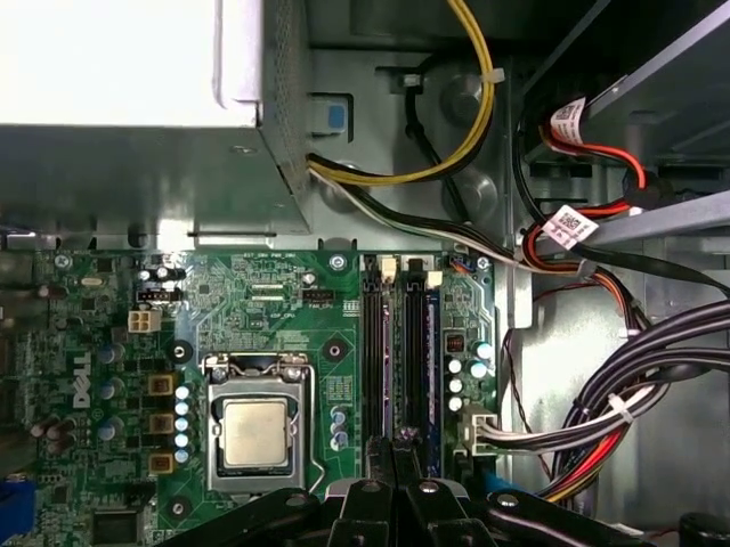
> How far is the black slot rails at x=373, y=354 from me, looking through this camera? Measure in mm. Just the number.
219
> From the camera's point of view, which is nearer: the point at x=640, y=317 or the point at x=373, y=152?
point at x=640, y=317
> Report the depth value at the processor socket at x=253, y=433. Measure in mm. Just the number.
214
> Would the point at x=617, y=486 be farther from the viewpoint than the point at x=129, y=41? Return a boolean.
true
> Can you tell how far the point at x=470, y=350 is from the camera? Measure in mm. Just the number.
223
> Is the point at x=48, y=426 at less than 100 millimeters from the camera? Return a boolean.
false
